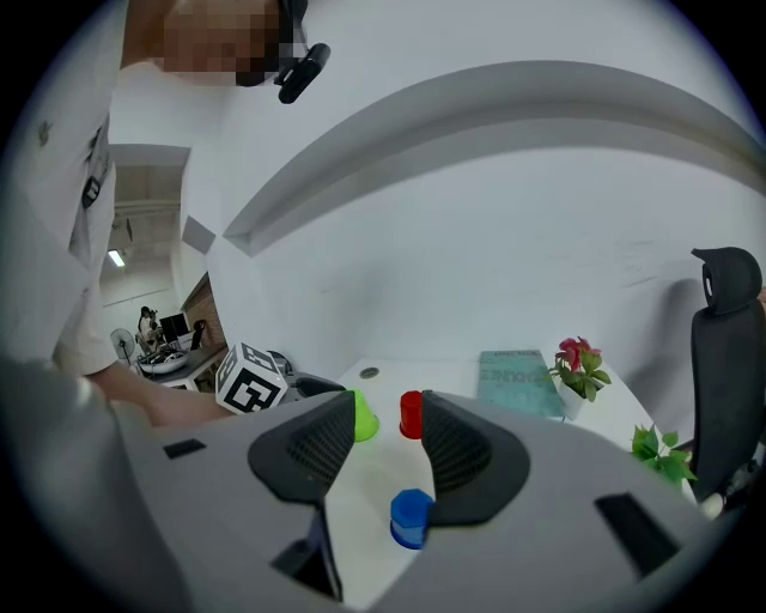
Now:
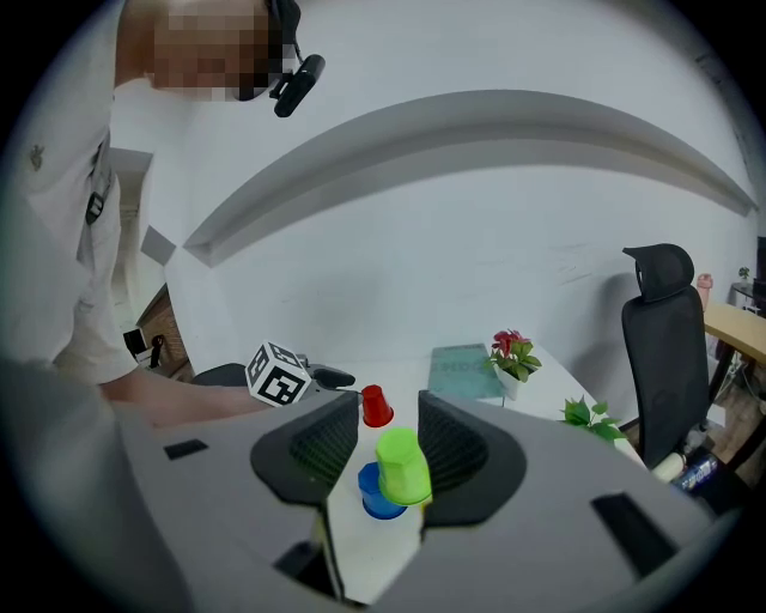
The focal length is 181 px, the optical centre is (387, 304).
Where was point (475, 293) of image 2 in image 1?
[534, 292]
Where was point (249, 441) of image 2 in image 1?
on the gripper
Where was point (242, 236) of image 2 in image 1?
[280, 226]
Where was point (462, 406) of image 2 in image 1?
on the gripper
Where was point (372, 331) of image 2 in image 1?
[414, 328]
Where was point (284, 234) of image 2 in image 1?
[322, 222]
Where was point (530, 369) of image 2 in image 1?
[597, 385]
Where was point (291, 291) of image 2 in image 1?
[329, 282]
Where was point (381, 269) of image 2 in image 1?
[427, 260]
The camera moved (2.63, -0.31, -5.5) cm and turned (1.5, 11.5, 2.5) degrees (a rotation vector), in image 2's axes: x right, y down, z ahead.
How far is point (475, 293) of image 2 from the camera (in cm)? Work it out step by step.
In image 1: (534, 292)
Lens distortion: too large to triangulate
Depth ≈ 52.2 cm
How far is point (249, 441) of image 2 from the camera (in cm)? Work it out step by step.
In image 1: it moves with the camera, so can't triangulate
Depth ≈ 4.6 cm
